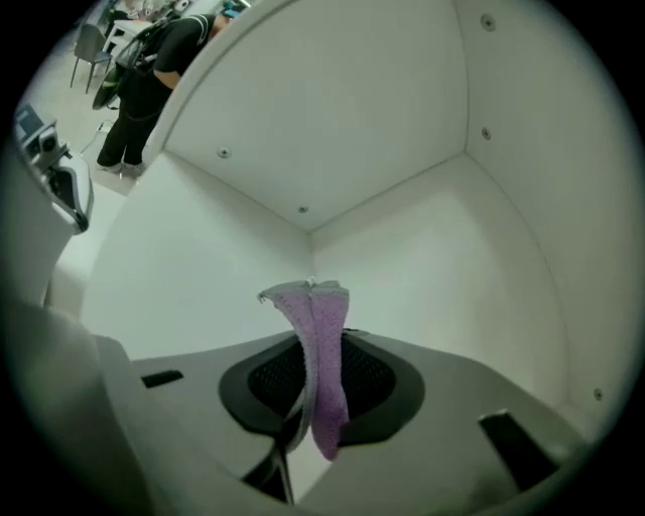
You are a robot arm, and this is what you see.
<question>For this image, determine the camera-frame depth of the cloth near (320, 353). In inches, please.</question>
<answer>Around 3.4 in.</answer>
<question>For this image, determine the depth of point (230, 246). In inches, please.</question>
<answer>Around 5.5 in.</answer>
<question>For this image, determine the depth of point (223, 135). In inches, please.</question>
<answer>Around 4.1 in.</answer>
